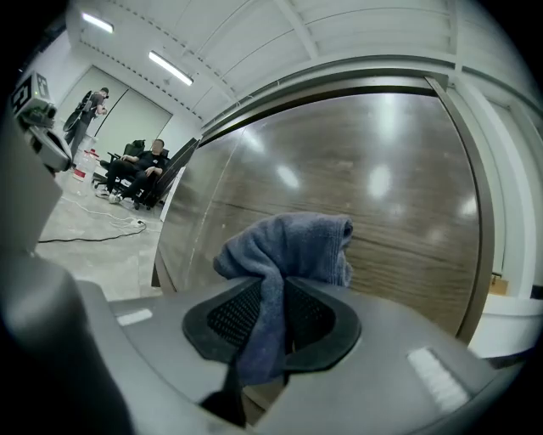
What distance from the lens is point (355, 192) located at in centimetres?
9.5

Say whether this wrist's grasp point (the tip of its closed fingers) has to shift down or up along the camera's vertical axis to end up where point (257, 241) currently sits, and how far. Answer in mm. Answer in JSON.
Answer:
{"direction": "up", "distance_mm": 31}

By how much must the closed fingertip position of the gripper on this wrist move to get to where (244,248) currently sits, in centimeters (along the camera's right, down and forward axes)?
(-2.1, -2.4, 0.4)

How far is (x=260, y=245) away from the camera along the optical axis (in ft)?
0.354

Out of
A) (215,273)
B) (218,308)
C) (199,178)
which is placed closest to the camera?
(218,308)

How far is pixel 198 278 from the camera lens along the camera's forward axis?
7.30 inches

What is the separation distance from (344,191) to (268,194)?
0.084 meters

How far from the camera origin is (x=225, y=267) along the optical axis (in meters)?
0.115

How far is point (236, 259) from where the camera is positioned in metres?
0.110

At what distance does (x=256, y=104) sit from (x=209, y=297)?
40.4 cm

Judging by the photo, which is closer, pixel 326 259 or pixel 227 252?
pixel 326 259

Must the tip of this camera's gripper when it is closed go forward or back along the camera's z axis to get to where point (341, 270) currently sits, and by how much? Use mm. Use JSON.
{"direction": "back", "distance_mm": 20}

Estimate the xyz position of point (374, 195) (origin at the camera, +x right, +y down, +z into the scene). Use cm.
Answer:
(7.8, -1.6, 8.5)

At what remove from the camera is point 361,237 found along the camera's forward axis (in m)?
0.083

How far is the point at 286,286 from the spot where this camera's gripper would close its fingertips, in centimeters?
1.9

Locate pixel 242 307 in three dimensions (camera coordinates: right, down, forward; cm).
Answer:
(-2.3, 6.3, 7.5)

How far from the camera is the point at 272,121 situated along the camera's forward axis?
20.6 cm

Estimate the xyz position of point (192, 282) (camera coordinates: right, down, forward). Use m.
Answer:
(-0.156, 0.124, 0.196)

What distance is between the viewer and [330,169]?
11.4 cm

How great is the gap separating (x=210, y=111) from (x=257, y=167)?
390.9cm

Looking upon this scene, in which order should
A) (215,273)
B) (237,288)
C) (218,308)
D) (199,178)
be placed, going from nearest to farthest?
(218,308) < (237,288) < (215,273) < (199,178)

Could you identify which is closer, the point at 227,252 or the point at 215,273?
the point at 227,252

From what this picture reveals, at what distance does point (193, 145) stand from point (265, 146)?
9.410 feet

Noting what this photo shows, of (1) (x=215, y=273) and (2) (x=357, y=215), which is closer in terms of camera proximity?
(2) (x=357, y=215)

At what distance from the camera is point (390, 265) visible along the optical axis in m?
0.066

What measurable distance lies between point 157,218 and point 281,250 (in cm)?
203.0
